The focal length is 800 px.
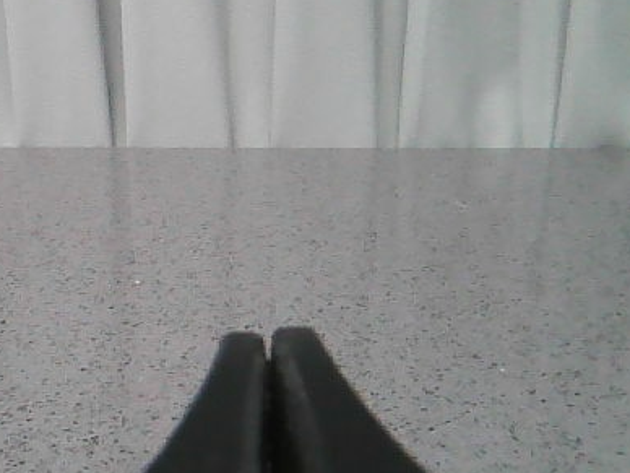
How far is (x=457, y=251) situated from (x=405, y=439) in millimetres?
213

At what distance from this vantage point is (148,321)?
42.9 centimetres

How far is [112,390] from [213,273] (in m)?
0.138

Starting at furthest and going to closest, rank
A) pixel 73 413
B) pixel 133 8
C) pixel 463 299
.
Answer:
pixel 133 8, pixel 463 299, pixel 73 413

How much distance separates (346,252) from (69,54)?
1.119 feet

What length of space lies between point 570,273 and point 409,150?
0.883 feet

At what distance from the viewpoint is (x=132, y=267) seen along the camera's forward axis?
19.45 inches

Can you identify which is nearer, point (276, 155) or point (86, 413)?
point (86, 413)

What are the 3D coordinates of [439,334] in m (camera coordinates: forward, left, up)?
(0.430, -0.063, -0.050)

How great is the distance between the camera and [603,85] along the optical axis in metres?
0.759

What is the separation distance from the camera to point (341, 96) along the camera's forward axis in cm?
73.6

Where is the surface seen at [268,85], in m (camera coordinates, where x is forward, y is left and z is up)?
(0.729, 0.042, 0.139)

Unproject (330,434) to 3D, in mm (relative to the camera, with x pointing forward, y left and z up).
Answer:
(89, -1, -21)

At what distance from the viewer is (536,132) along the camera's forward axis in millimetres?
772

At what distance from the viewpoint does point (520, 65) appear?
746 mm

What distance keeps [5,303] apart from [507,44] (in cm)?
50.1

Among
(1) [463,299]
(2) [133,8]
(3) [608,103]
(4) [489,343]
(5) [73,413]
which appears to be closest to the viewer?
(5) [73,413]

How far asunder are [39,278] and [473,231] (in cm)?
29.2

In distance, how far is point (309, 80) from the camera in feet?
2.383

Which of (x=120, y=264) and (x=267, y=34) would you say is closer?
(x=120, y=264)

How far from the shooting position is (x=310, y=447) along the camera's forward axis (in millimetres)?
87

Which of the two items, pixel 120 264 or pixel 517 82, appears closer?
pixel 120 264

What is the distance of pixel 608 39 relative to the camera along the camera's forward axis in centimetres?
74.0
